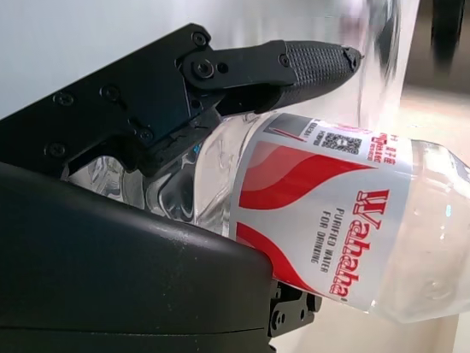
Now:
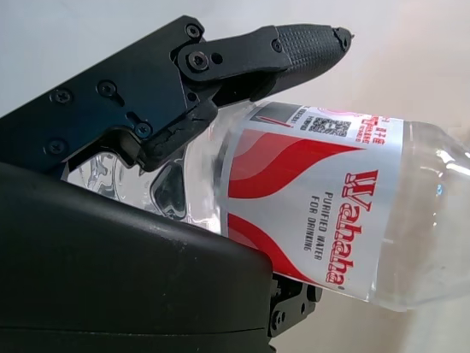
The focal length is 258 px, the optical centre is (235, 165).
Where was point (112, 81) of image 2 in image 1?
on the gripper
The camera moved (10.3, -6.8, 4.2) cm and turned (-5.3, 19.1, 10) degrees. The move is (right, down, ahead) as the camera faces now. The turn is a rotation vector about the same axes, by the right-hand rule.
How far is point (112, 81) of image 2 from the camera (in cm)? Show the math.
In image 1: it moves with the camera, so can't triangulate
Estimated depth ≈ 6.5 cm
